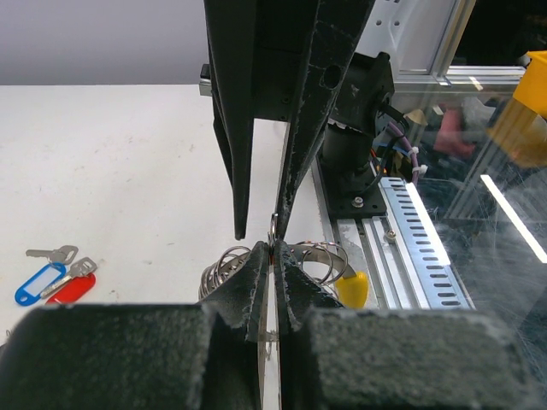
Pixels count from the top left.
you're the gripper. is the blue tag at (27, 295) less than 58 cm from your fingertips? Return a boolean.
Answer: true
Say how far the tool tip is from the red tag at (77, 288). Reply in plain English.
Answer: The red tag at (77, 288) sits 26.0 cm from the gripper's fingertips.
